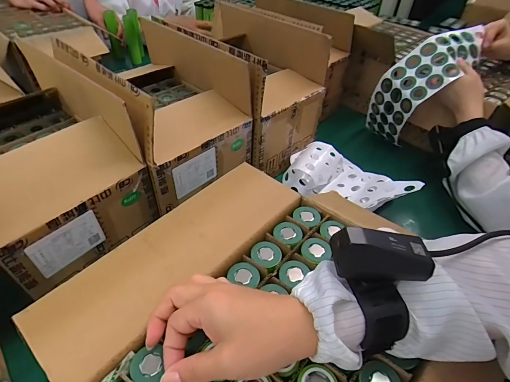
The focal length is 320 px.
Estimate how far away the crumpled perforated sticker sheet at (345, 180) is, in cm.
62.9
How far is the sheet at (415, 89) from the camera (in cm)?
68.1
